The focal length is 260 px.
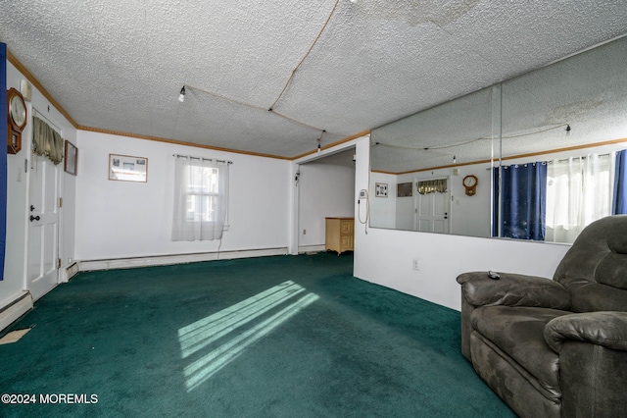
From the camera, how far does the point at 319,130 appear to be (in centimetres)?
410

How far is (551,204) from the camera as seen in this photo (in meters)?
2.27

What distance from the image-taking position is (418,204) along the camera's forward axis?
134 inches

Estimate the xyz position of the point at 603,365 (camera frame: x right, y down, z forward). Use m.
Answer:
(1.11, 0.60, 0.99)

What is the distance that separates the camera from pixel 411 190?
11.5 ft

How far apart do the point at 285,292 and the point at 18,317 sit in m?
2.52

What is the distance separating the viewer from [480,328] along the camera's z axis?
5.21 ft

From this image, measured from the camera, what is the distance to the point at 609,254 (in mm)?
1623

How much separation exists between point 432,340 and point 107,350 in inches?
97.7

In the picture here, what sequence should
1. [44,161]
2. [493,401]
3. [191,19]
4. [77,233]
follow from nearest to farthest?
[493,401], [191,19], [44,161], [77,233]

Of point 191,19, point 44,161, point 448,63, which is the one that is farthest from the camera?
point 44,161

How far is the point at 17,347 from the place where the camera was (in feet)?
6.16

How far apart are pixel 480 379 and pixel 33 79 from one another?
4.71 m

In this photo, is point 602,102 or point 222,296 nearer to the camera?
point 602,102

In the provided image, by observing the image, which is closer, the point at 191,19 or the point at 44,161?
the point at 191,19

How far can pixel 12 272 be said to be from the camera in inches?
93.4

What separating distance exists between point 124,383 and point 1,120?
7.15ft

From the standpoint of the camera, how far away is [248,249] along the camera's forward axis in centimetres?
566

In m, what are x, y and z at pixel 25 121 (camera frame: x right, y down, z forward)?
(-2.81, -0.86, 2.52)

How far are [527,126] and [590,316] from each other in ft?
6.79

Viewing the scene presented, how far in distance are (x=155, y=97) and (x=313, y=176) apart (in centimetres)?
403

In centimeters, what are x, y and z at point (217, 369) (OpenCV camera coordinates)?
(-63, 105, 169)
